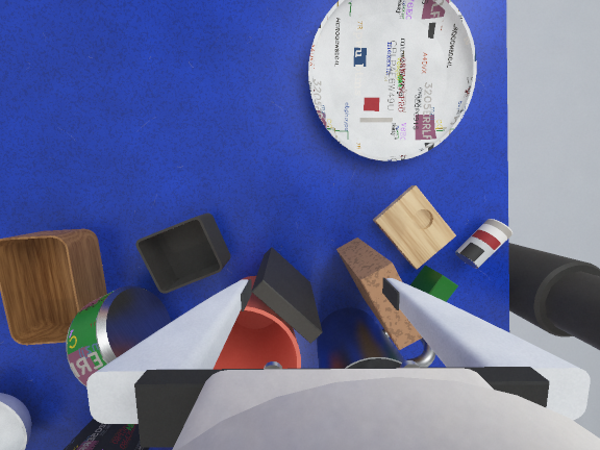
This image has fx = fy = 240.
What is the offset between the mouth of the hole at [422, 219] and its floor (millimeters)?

5 mm

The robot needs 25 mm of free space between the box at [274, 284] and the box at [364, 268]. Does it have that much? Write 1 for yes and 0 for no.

1

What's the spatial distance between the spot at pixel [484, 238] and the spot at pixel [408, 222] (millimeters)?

78 mm

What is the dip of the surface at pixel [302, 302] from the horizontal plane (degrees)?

90°

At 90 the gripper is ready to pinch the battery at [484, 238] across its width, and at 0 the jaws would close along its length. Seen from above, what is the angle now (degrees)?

47°

